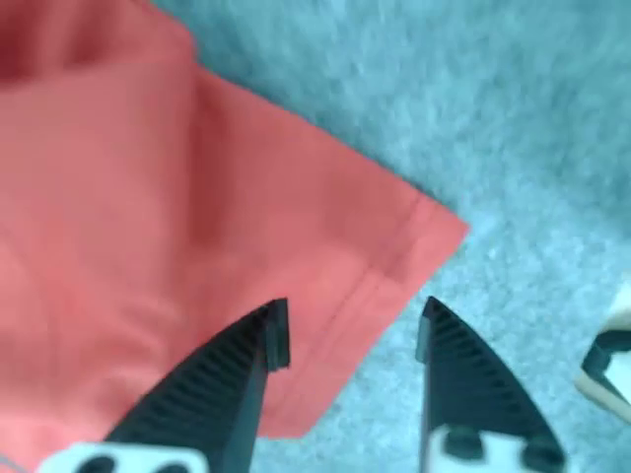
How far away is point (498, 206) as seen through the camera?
0.133m

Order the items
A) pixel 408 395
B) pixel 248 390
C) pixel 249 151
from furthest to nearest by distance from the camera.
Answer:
pixel 408 395 > pixel 249 151 > pixel 248 390

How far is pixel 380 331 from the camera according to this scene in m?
0.151

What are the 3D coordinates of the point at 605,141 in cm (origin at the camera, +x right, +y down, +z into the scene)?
(8.1, -2.7, 12.4)

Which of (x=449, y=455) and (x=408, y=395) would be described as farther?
(x=408, y=395)

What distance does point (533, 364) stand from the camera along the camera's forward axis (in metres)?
0.159

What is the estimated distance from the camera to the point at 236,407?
0.295 feet

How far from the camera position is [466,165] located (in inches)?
5.00

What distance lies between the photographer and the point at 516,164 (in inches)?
5.00

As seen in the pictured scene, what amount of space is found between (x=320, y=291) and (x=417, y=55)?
75mm

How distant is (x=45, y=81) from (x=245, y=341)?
0.073 meters

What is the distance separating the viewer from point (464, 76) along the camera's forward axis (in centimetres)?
11.6

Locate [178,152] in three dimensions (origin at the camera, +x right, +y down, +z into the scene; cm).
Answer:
(-3.3, -2.1, 11.0)

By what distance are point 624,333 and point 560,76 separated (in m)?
0.096

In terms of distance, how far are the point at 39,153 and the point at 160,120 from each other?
2.8cm

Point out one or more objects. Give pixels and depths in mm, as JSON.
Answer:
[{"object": "red shirt", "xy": [148, 198], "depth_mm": 112}]

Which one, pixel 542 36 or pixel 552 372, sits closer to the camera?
pixel 542 36

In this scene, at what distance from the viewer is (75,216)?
11.2 cm
